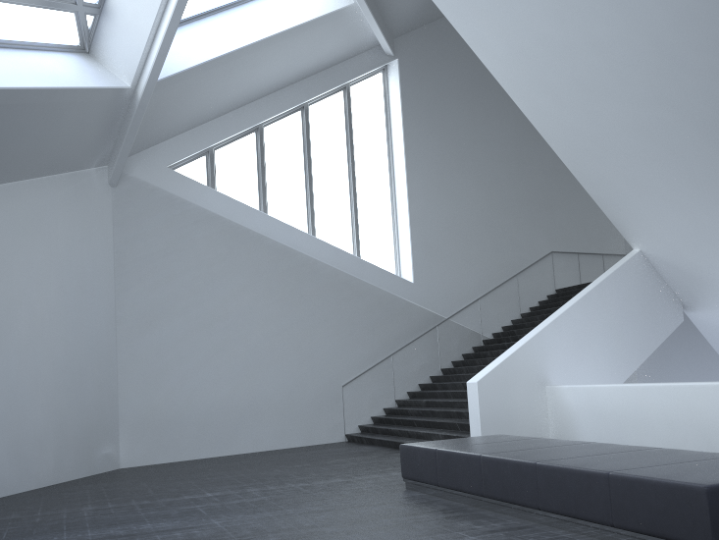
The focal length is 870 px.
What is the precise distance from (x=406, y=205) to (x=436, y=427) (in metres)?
6.98

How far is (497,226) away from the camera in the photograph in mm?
23823

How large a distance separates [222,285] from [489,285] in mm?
7887

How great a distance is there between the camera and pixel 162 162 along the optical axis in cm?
1846

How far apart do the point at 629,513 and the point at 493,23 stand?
921cm

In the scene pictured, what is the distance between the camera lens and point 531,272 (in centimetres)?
2433

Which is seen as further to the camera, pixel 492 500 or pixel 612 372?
pixel 612 372

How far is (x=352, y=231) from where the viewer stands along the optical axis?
21697 mm

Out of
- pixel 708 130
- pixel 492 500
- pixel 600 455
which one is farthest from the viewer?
pixel 708 130

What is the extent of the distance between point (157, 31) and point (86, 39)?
4.54 feet

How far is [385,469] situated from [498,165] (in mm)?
12713

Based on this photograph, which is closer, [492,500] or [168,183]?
[492,500]

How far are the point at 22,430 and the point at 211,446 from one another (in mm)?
4779

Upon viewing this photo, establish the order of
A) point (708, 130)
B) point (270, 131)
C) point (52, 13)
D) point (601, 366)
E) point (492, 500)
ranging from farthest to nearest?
point (270, 131) → point (601, 366) → point (52, 13) → point (708, 130) → point (492, 500)

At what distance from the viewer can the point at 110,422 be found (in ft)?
55.4

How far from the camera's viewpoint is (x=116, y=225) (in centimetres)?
1771

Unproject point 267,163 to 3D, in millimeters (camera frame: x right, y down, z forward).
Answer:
(-2164, -2506, 20611)

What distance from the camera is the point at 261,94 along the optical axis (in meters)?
19.9

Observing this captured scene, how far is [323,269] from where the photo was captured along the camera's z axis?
20.4 meters

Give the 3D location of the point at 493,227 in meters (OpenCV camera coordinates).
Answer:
(3.69, -1.17, 23.73)

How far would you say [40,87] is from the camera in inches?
529

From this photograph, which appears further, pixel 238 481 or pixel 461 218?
pixel 461 218

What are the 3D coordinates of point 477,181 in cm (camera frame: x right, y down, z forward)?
(321, -242, 2361)
